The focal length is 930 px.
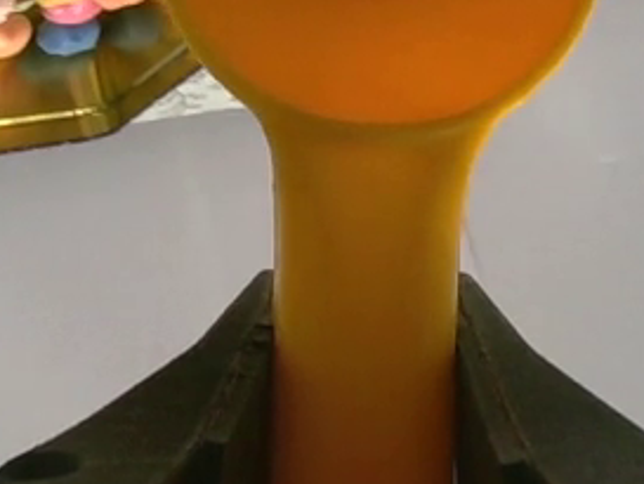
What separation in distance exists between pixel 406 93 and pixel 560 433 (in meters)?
0.041

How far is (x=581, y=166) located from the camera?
0.715 metres

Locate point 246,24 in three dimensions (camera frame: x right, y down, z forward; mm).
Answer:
(-8, -24, 103)

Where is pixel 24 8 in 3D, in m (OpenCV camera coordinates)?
(-0.110, -0.087, 0.343)

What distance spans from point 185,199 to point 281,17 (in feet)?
1.963

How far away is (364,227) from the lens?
0.346 ft

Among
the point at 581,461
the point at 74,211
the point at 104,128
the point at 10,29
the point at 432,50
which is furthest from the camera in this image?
the point at 74,211

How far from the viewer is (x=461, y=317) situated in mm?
118

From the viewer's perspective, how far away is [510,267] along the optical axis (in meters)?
0.800

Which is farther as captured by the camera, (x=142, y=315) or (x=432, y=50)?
(x=142, y=315)

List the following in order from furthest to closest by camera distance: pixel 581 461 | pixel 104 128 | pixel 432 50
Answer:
pixel 104 128, pixel 432 50, pixel 581 461

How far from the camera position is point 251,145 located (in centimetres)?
72.5

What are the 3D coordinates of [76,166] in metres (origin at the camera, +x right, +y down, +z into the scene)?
(-0.170, -0.054, 0.655)

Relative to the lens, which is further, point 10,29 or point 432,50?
point 10,29

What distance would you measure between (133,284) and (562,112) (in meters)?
0.353

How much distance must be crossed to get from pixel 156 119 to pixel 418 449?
1.910ft

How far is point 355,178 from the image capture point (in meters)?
0.104

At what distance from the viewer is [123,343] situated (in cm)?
66.0

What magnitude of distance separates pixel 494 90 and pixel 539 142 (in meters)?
0.666

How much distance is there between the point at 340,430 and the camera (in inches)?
4.28

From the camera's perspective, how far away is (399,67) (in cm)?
10.2

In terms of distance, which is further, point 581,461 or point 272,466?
point 272,466
